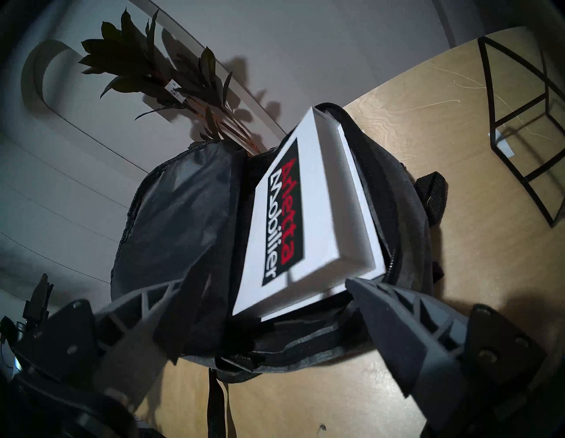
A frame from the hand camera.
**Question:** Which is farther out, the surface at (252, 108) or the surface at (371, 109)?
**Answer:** That's the surface at (252, 108).

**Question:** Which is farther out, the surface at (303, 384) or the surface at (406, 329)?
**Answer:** That's the surface at (303, 384).

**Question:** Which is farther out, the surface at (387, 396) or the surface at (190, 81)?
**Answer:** That's the surface at (190, 81).

